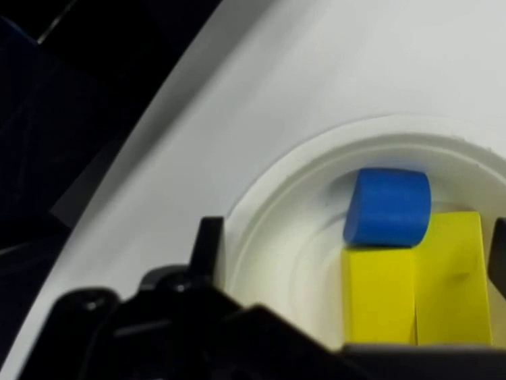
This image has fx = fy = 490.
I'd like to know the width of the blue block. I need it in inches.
approximately 1.3 inches
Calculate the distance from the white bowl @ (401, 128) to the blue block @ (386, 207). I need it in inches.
approximately 1.5 inches
